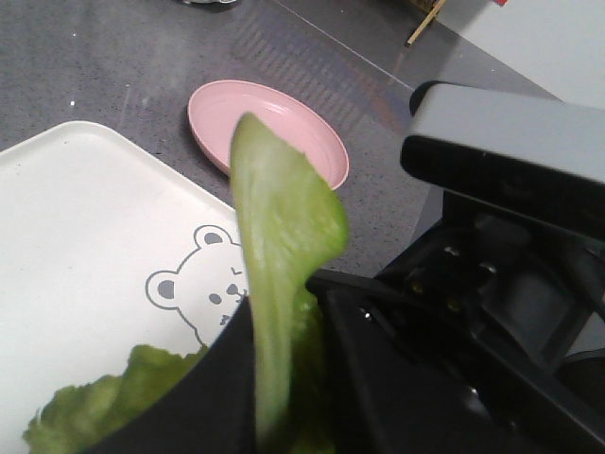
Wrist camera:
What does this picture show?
A black and grey gripper is holding a green leaf, which looks like lettuce, over a white board with a cartoon bear on it.
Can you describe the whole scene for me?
A dark, speckled countertop holds a white board printed with a bear outline, with a pink plate just beyond it. A black and grey gripper comes in from the right and holds up a leafy green piece that looks like lettuce. More ruffled green leaf is visible over the board near the bottom of the view.
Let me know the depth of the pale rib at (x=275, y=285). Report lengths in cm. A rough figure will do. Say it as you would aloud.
ten centimetres
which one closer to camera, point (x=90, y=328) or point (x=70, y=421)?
point (x=70, y=421)
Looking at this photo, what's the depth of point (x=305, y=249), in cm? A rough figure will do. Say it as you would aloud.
eleven centimetres
